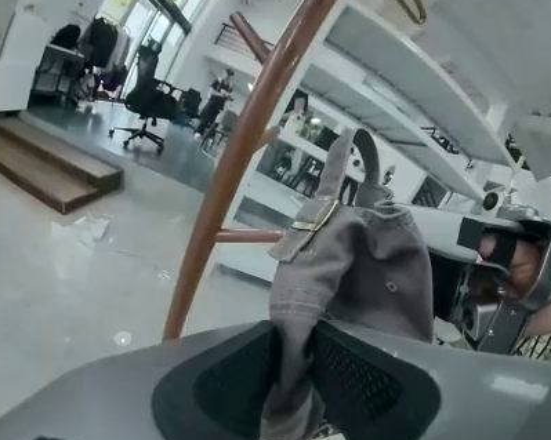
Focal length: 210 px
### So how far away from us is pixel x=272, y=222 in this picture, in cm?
~198.0 centimeters.

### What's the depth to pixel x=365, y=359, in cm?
~6.4 centimeters.

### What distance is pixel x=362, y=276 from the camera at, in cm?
~11.9 centimeters.

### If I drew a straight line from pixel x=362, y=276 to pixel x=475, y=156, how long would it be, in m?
~2.517 meters.

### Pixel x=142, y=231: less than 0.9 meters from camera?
No.

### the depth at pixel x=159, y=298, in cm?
~102.7 centimeters.

